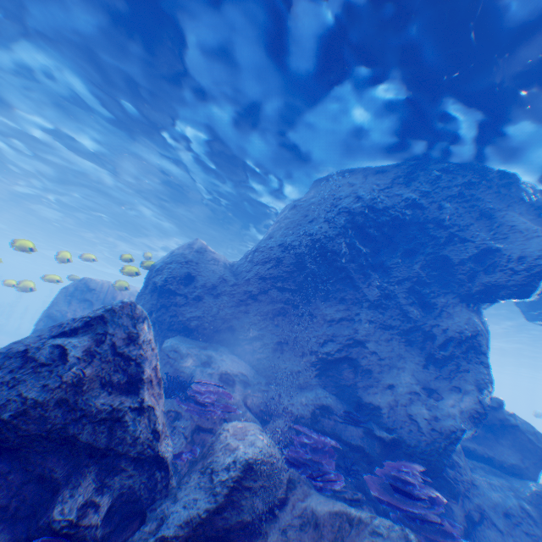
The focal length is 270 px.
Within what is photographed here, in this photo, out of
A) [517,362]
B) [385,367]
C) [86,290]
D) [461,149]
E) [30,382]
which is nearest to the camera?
[30,382]

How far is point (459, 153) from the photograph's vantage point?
9312 millimetres

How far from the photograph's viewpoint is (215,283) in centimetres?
973

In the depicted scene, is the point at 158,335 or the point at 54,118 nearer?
the point at 158,335

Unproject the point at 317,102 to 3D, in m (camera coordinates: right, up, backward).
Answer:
(1.48, 5.43, -8.70)

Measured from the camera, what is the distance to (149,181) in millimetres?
15617

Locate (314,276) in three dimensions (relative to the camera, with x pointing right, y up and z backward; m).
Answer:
(1.53, -0.19, -9.51)

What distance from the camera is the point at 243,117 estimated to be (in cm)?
991

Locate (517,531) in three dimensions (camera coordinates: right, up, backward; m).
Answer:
(6.21, -6.57, -6.84)

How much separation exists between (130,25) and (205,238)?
1485 cm

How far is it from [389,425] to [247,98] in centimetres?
1093

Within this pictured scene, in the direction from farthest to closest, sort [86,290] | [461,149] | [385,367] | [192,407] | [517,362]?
[517,362] > [86,290] > [461,149] > [385,367] > [192,407]

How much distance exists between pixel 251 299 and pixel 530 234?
9101 millimetres

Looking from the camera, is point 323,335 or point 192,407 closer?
point 192,407

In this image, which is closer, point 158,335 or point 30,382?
point 30,382

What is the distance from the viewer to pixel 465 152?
9227mm

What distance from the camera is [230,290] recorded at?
9508 mm

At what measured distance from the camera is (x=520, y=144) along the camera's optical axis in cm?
851

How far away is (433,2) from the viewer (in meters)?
5.91

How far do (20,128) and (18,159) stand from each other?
429cm

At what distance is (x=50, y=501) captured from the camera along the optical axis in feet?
12.0

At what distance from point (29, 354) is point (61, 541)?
2.38 m

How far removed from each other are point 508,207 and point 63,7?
601 inches
